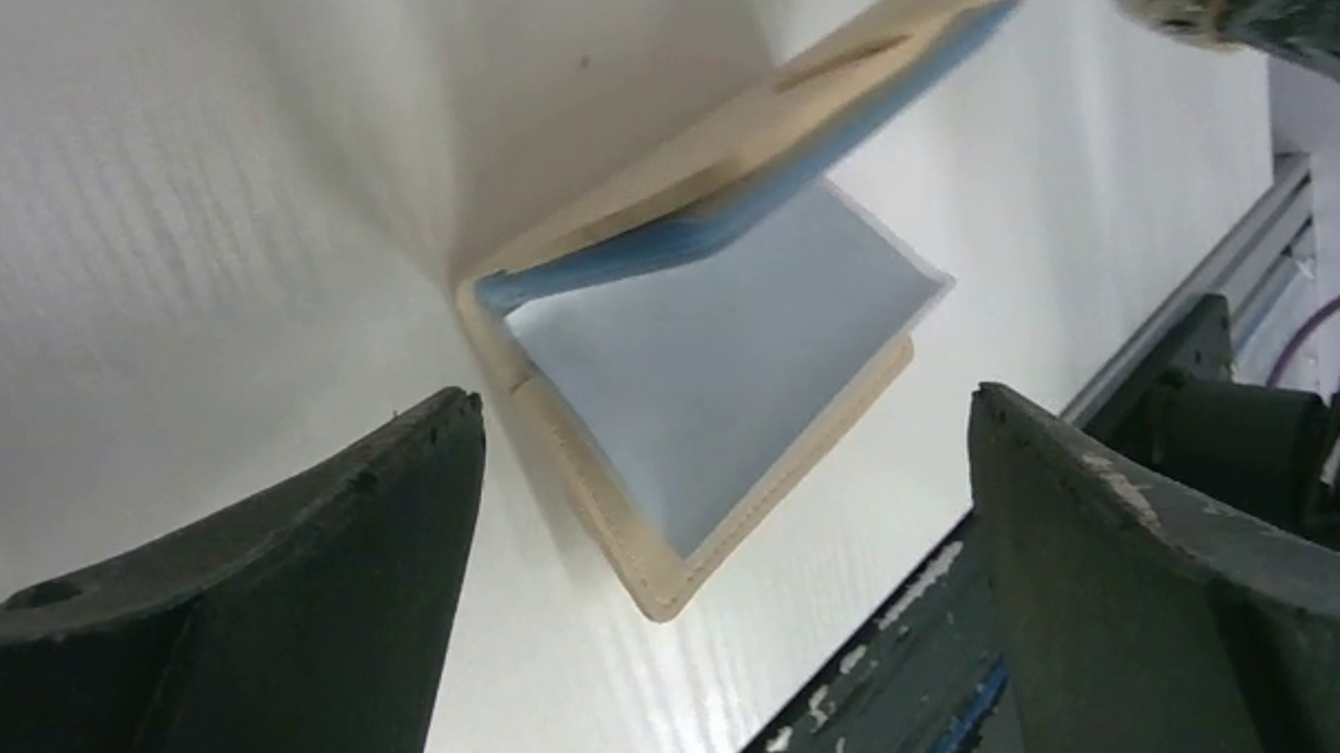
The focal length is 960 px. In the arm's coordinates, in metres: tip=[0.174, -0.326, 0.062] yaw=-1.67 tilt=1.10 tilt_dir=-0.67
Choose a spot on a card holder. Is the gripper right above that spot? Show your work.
Card holder: pixel (689, 314)
Spot straight below the gripper: (528, 382)
Gap right in the image ≈ 0.040 m
Gap up in the image ≈ 0.011 m
Image right, in the arm's axes = (cos(yaw), sin(yaw)) = (cos(-1.67), sin(-1.67)) = (-0.099, -0.995)
Image up, in the arm's axes = (-sin(yaw), cos(yaw)) = (0.995, -0.099)
Move = gap right × image right + gap up × image up = 0.040 × (-0.099, -0.995) + 0.011 × (0.995, -0.099) = (0.007, -0.041) m
Target = tip + move = (0.174, -0.326) + (0.007, -0.041) = (0.181, -0.367) m
Distance to move = √(0.007² + (-0.041)²) = 0.042 m
Lined up (within 0.02 m)? 0.042 ≥ 0.02, so no
